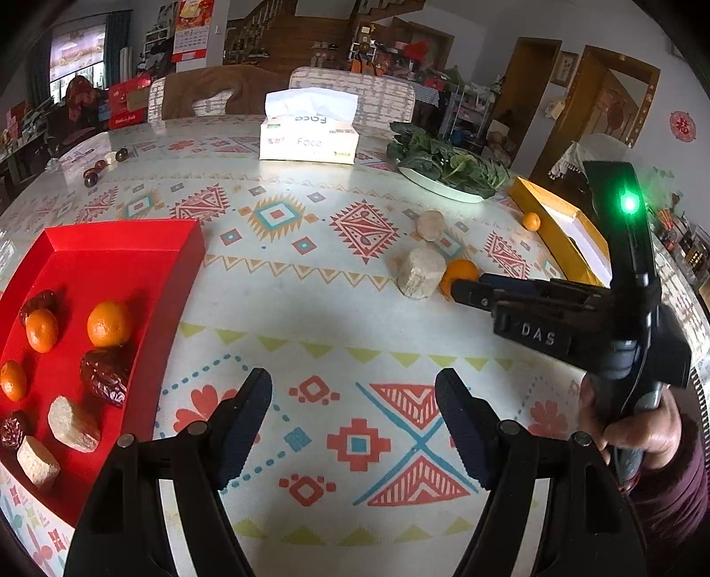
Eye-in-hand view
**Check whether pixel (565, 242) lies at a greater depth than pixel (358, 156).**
no

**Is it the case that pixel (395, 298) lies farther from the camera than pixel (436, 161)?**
no

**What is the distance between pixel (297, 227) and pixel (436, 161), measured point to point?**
about 24.2 cm

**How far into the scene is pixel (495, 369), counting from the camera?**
about 19.2 cm

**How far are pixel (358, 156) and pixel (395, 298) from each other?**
about 29.5 cm

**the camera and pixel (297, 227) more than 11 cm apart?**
yes

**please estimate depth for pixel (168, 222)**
about 17.9 cm

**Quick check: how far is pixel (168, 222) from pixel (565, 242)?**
about 48.3 cm

